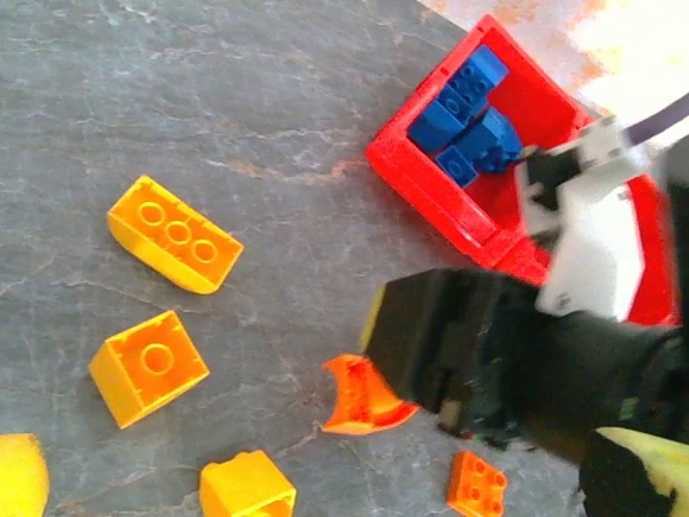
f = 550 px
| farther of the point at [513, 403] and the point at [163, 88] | The point at [163, 88] |
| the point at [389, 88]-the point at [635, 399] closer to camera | The point at [635, 399] |
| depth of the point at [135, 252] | 268 mm |
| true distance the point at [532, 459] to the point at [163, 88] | 338 mm |
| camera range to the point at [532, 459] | 370 mm |
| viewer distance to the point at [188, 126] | 333 mm |
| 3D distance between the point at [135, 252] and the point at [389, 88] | 289 mm |
